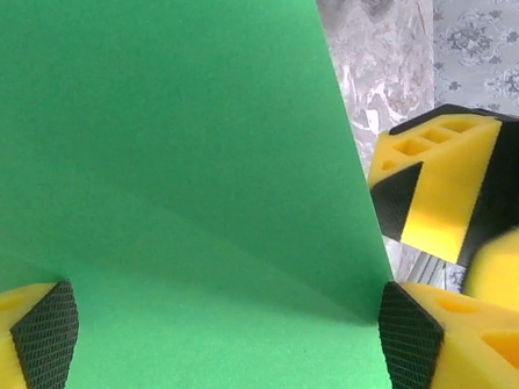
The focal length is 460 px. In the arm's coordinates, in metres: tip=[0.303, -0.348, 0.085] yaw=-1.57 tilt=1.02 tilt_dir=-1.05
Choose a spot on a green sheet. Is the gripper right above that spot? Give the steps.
Green sheet: pixel (112, 89)
Spot straight below the gripper: (214, 304)
Error right in the image ≈ -0.023 m
Error up in the image ≈ 0.044 m
Image right, in the arm's axes = (cos(yaw), sin(yaw)) = (cos(-1.57), sin(-1.57)) = (0.001, -1.000)
Image up, in the arm's axes = (-sin(yaw), cos(yaw)) = (1.000, 0.001)
Move = error right × image right + error up × image up = -0.023 × (0.001, -1.000) + 0.044 × (1.000, 0.001) = (0.044, 0.023) m
New position = tip + move = (0.303, -0.348) + (0.044, 0.023) = (0.347, -0.325) m
Length of the move = √(0.044² + 0.023²) = 0.050 m
Lined up (within 0.02 m)? 0.050 ≥ 0.02, so no
